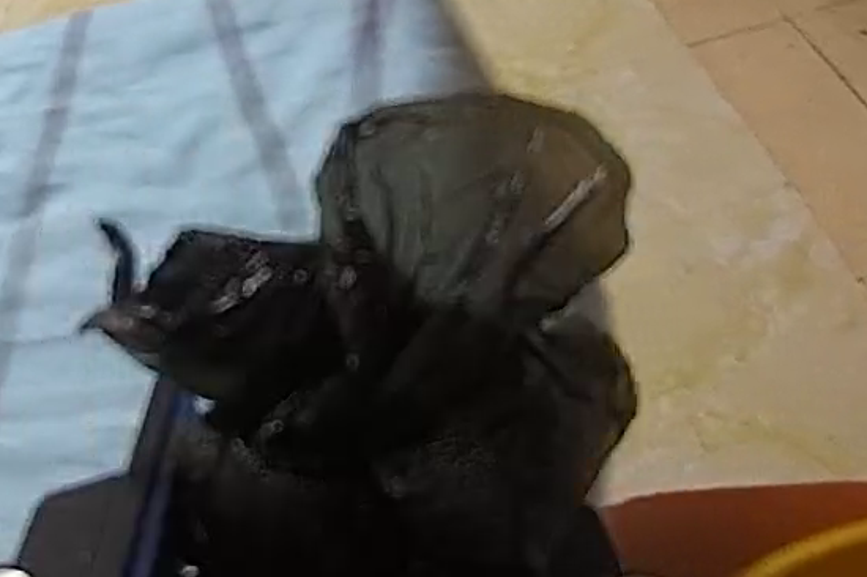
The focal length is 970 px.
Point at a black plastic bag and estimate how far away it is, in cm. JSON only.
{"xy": [415, 394], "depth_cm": 8.5}
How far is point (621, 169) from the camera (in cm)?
8.7
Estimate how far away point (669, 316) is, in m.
1.06
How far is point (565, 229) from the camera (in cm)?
8.5
